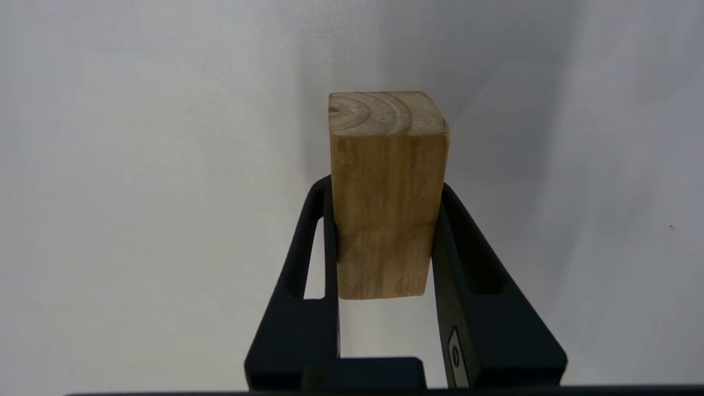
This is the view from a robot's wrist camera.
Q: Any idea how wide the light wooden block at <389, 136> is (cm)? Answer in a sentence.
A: A gripper closing on the light wooden block at <389, 136> needs an opening of about 2.9 cm.
